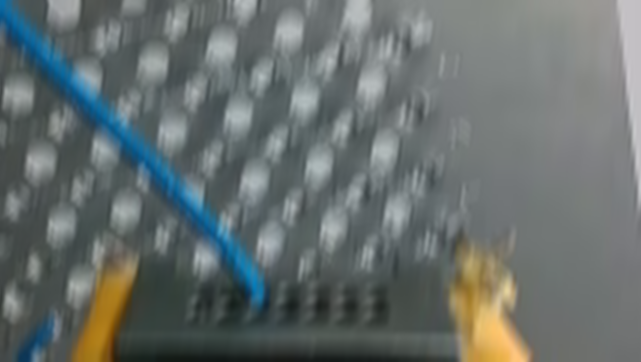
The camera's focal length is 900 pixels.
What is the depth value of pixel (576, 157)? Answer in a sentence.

The scene depth at pixel (576, 157) is 30.6 centimetres.

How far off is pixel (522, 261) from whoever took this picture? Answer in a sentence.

The estimated depth of pixel (522, 261) from the camera is 31.2 centimetres.

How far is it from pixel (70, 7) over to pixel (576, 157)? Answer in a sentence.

A string stretched from pixel (70, 7) to pixel (576, 157) would measure 17.0 centimetres.

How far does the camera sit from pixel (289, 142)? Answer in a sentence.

From the viewpoint of this photo, pixel (289, 142) is 29.5 centimetres away.

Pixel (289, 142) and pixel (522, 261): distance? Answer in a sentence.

A string stretched from pixel (289, 142) to pixel (522, 261) would measure 9.1 centimetres.

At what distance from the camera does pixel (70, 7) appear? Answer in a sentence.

Pixel (70, 7) appears at a camera distance of 27.9 centimetres.

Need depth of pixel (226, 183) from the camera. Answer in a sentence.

In camera coordinates, pixel (226, 183) has a depth of 29.8 centimetres.

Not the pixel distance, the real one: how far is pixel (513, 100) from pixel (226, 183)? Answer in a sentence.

The straight-line distance between pixel (513, 100) and pixel (226, 183) is 9.8 centimetres.

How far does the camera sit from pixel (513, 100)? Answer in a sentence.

In this image, the depth of pixel (513, 100) is roughly 29.9 centimetres.

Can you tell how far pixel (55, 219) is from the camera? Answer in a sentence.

From the viewpoint of this photo, pixel (55, 219) is 29.2 centimetres away.

